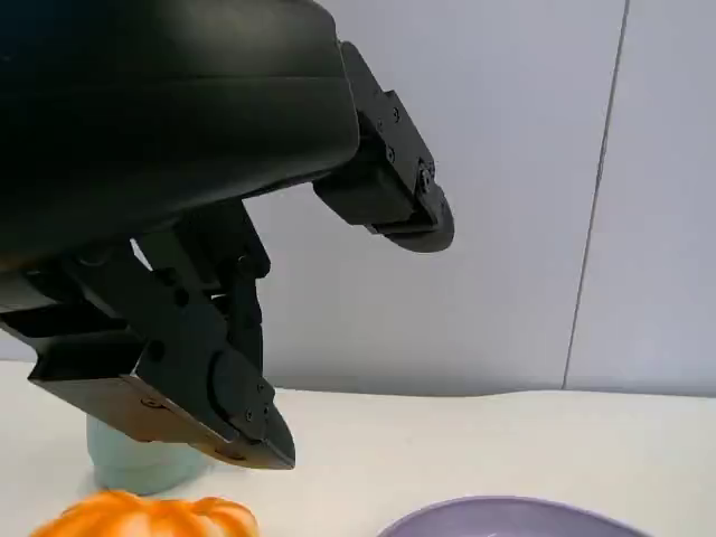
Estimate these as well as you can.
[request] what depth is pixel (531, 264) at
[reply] Approximately 19.2 in.
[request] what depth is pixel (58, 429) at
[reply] Approximately 14.1 in.
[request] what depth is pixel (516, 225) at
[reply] Approximately 18.8 in.
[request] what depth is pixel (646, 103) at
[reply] Approximately 17.9 in.
